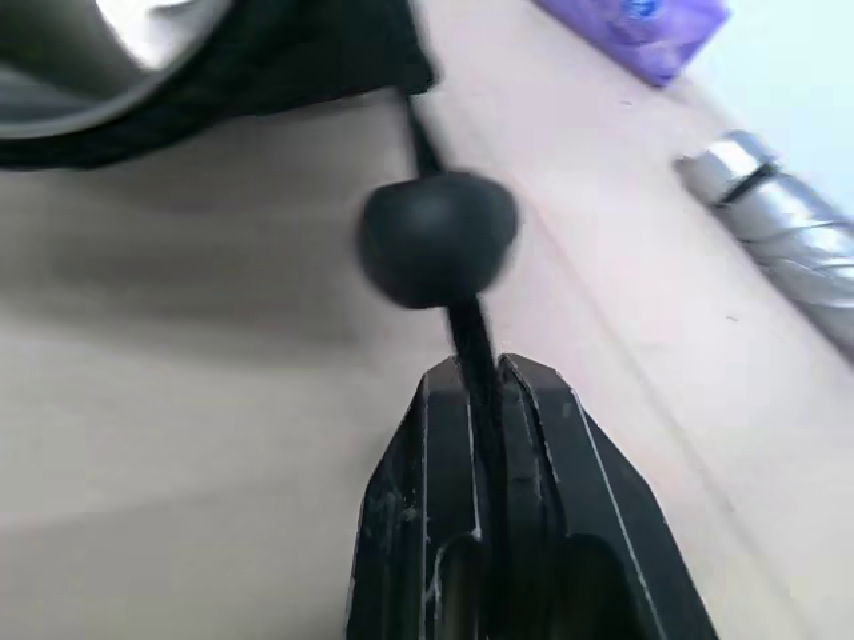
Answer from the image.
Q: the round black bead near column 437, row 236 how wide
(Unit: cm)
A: roughly 2.5 cm
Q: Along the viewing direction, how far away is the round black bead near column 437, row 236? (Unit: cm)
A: Depth: 7.5 cm.
